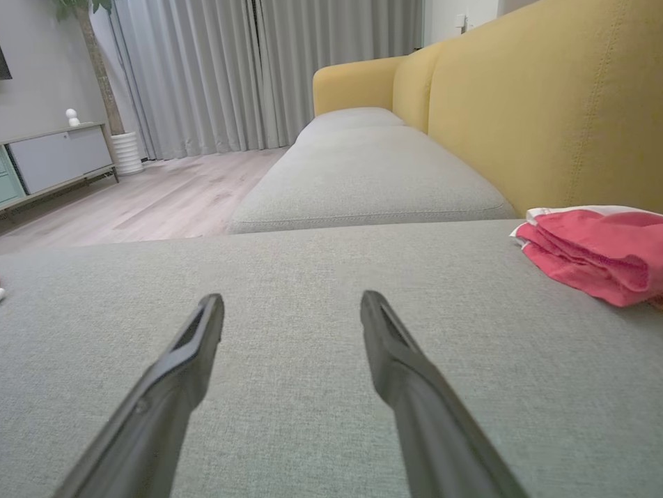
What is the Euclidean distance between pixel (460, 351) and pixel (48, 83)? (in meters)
About 3.504 meters, straight-line.
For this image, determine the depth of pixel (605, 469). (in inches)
Looks like 6.9 inches.
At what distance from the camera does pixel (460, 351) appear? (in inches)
Approximately 9.8 inches.
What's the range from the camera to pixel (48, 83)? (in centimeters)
It's roughly 249.1 centimeters from the lens.
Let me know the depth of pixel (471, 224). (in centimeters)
Pixel (471, 224) sits about 47.2 centimeters away.
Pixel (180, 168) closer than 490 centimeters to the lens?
yes
